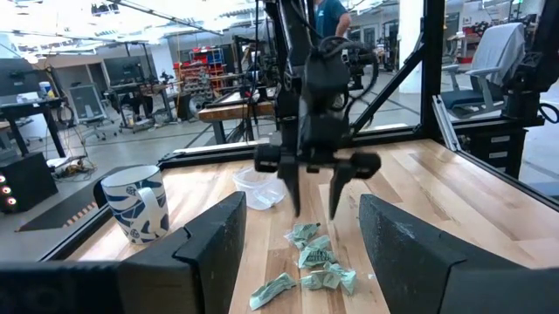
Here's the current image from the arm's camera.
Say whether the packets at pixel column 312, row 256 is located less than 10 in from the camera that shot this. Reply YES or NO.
NO

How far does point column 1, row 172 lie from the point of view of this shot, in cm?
Looks like 264.5 cm.

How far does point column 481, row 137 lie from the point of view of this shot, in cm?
Somewhere near 70.5 cm.

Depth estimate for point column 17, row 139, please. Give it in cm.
It's roughly 334.9 cm from the lens.

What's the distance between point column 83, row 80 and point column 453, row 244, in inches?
Looks like 223.7 in.

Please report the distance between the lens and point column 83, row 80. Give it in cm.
That's 453.6 cm.

